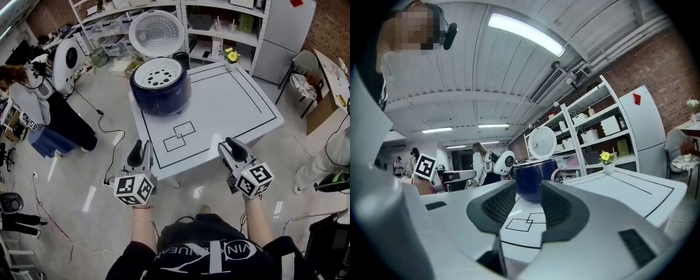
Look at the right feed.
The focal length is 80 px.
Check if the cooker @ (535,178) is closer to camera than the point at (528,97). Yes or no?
yes
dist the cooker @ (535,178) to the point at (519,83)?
220.8 cm
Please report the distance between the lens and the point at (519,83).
184.0 cm
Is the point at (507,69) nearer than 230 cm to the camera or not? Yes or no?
yes
